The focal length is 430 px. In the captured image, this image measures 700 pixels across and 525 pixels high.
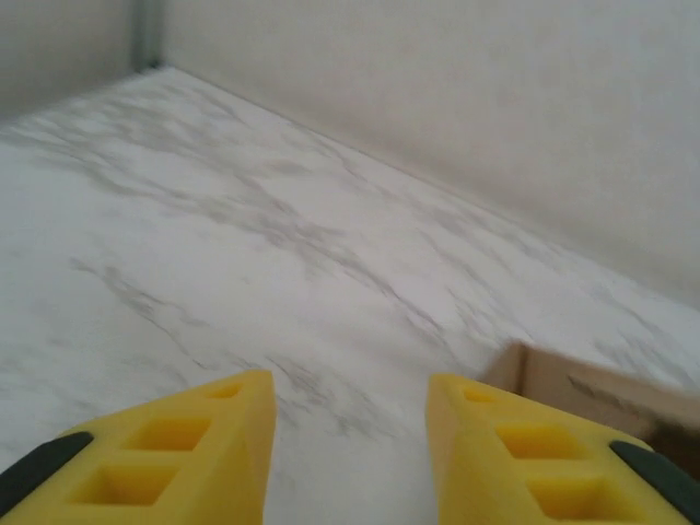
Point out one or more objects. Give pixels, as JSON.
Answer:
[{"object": "paper box", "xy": [569, 388]}]

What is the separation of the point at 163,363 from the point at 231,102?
37.1 centimetres

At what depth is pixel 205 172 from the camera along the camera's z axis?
15.51 inches

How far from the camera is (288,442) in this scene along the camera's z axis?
9.33 inches

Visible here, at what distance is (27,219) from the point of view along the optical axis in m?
0.287

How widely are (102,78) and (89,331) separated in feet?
1.181

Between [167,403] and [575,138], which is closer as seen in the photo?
[167,403]

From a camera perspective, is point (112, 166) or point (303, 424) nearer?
point (303, 424)

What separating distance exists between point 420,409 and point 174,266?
196 millimetres

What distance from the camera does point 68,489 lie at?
0.173 feet

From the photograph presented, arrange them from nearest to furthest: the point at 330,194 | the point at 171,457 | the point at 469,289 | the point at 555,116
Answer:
1. the point at 171,457
2. the point at 469,289
3. the point at 330,194
4. the point at 555,116

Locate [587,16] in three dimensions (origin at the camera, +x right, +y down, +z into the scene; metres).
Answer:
(0.239, -0.244, 0.423)

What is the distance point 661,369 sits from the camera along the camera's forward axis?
0.411 metres

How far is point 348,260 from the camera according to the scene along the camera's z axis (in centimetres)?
37.0

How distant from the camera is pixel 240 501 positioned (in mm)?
70

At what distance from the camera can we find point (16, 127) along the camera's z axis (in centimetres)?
35.3

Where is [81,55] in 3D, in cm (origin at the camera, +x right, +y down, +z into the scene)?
(-28.5, -21.9, 45.2)

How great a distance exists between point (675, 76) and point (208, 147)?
47.9 cm
